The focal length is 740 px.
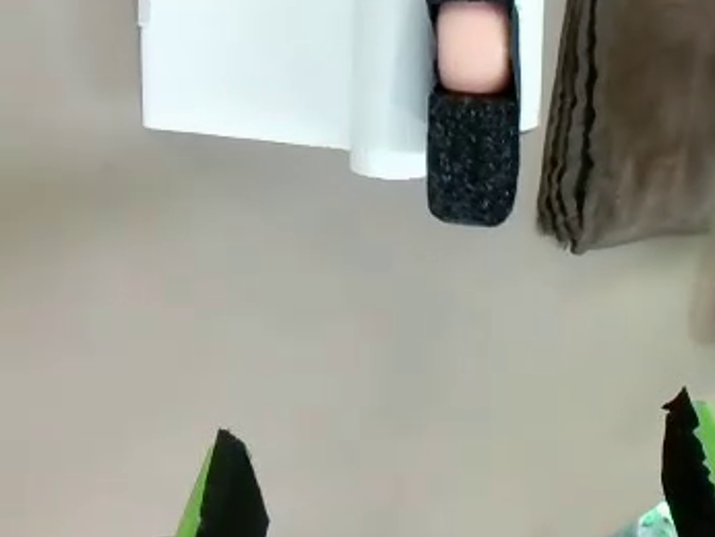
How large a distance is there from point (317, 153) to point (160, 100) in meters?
0.076

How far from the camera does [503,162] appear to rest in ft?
0.517

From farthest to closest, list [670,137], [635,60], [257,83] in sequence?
[670,137]
[635,60]
[257,83]

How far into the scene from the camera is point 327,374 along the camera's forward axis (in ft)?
1.163

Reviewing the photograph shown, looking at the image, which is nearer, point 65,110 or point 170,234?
point 65,110

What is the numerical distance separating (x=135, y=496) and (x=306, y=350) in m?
0.105

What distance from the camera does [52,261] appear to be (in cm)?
26.7

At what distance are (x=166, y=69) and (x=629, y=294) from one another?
0.336 metres

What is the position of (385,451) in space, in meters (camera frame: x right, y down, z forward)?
(0.014, 0.099, 0.395)

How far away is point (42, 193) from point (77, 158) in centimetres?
1.8

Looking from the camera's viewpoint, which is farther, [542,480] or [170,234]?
[542,480]

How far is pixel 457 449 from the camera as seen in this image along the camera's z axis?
42.6 cm

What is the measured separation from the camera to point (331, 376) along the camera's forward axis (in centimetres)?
35.7

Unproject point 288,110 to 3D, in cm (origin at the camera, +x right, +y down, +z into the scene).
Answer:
(-2.3, -5.2, 24.1)

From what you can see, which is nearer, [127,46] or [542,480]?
[127,46]

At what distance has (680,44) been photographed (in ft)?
1.319

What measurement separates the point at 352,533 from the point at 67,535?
0.534 ft

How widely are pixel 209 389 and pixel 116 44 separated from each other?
5.97 inches

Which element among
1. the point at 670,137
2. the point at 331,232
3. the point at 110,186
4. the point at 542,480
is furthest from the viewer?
the point at 542,480

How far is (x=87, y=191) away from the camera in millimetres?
265

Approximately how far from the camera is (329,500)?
15.16 inches

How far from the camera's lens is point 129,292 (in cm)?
28.8

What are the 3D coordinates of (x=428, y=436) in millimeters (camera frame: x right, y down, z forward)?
(39, 95, 409)
